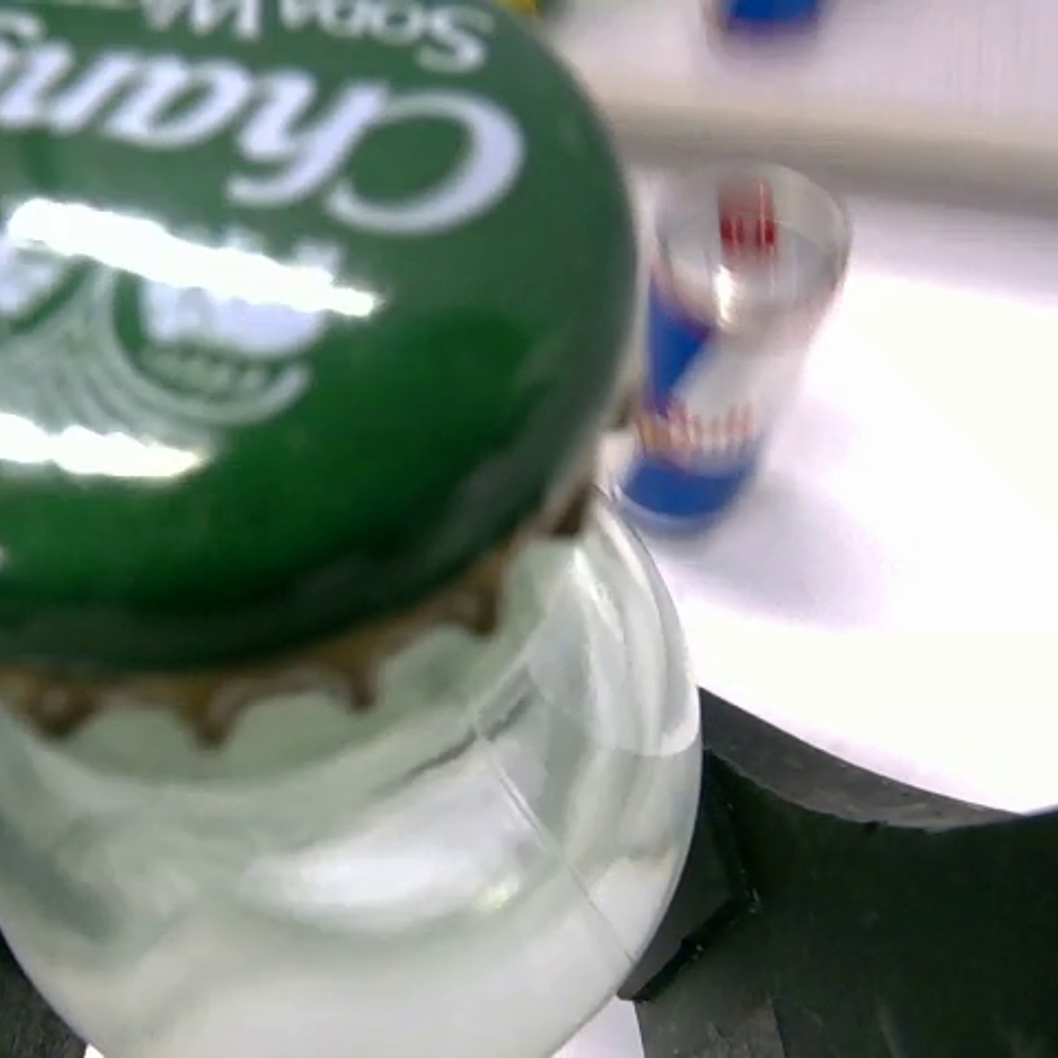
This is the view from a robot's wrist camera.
How long is the can at x=750, y=236 in actual size? -> approx. 12.0 cm
From the camera, how far is the can at x=750, y=236? -> approx. 24.0 cm
Give me the width of the can at x=750, y=236, please. -> approx. 4.4 cm
